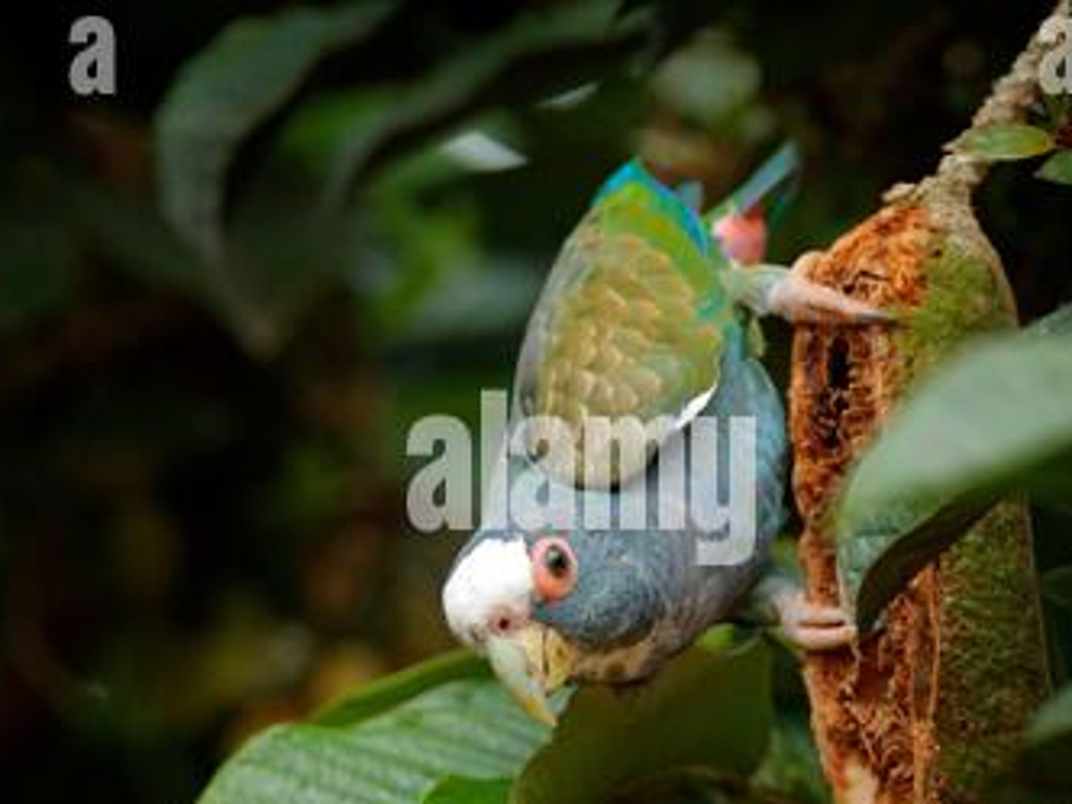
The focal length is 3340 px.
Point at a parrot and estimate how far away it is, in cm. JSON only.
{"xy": [657, 376], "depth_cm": 98.0}
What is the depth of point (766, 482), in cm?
99.4
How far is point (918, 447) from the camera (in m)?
0.593
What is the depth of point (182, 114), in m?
1.139
